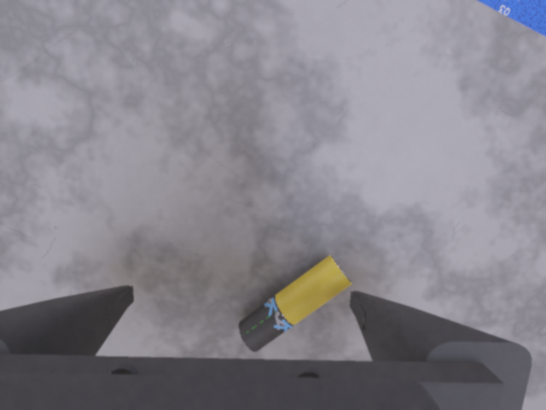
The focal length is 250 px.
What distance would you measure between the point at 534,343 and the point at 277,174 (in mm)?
146

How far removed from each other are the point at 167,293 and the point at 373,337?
87mm

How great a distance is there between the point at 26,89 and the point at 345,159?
0.428 feet

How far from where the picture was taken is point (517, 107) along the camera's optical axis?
0.10m

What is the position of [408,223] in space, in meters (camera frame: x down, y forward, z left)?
(0.008, 0.110, -0.059)

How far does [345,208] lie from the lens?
0.11 metres

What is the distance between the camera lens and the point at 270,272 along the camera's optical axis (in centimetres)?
11.3

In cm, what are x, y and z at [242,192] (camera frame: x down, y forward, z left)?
(-0.5, 10.7, 1.3)

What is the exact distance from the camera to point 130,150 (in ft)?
0.34

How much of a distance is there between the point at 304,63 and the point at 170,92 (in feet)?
0.18

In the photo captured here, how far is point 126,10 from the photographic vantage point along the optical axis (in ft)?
0.31

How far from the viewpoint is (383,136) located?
0.10 metres

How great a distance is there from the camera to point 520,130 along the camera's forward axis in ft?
0.34

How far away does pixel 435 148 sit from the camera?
0.10 metres

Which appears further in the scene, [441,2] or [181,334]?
[181,334]

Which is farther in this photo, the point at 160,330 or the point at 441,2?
the point at 160,330
